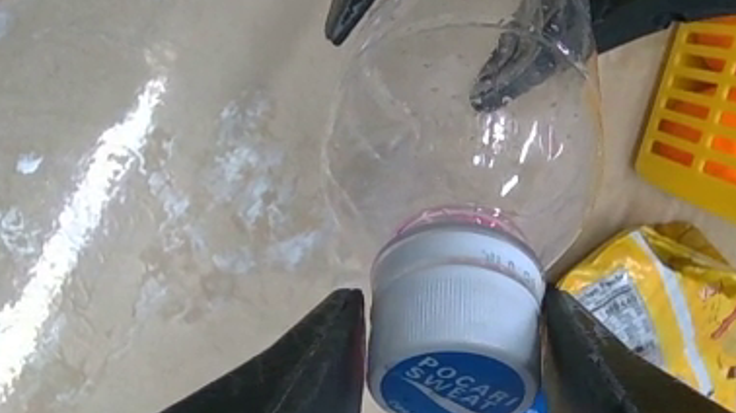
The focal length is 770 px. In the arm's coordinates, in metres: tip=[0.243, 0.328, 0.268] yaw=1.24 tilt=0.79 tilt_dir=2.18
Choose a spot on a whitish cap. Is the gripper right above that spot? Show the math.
Whitish cap: pixel (452, 339)
Going straight down, the gripper lands at: (450, 304)
Gap right in the picture: about -0.012 m
Gap up in the picture: about 0.003 m
Picture right, in the arm's axes = (cos(yaw), sin(yaw)) = (cos(1.24), sin(1.24)) = (0.325, 0.946)
Picture up, in the arm's axes = (-sin(yaw), cos(yaw)) = (-0.946, 0.325)
Move = gap right * picture right + gap up * picture up = -0.012 * (0.325, 0.946) + 0.003 * (-0.946, 0.325) = (-0.007, -0.010) m
New position = tip + move = (0.243, 0.328) + (-0.007, -0.010) = (0.236, 0.318) m
Length of the move = sqrt((-0.007)^2 + (-0.010)^2) = 0.012 m
Lined up (within 0.02 m)? 0.012 < 0.02, so yes
